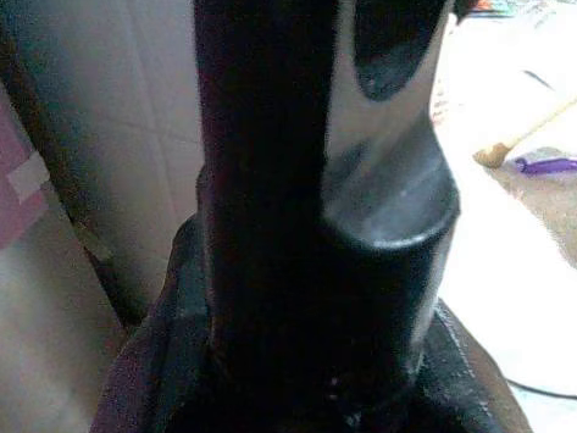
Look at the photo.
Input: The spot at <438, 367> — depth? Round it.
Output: 6 cm.
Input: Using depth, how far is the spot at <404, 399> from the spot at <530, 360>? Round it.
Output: 93 cm.
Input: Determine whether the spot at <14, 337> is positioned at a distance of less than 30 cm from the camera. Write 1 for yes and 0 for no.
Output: 0
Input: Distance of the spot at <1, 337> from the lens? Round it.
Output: 51 cm.
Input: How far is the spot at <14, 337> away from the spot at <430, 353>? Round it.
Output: 57 cm.
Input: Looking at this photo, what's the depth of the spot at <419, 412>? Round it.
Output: 6 cm.
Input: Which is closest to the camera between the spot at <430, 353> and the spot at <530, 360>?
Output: The spot at <430, 353>.
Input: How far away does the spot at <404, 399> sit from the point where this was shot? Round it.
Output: 6 cm.
